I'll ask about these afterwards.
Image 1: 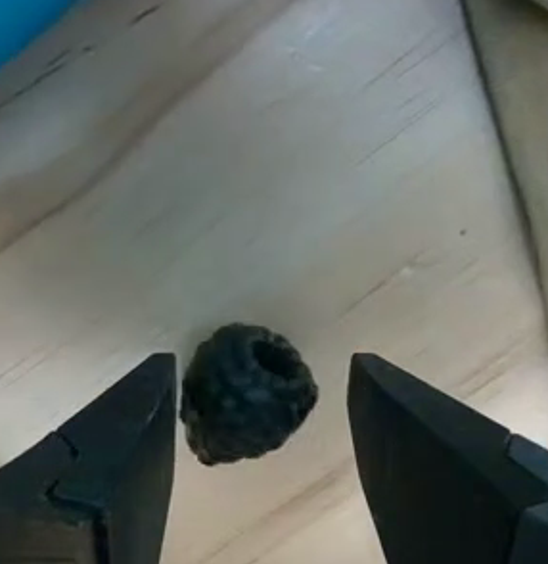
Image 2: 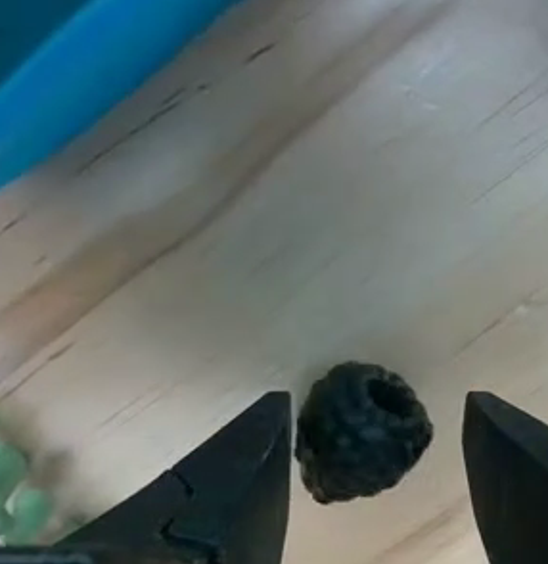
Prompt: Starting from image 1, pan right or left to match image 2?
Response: Left.

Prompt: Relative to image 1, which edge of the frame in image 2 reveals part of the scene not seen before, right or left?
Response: Left.

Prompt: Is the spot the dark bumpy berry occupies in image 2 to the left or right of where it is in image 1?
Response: Right.

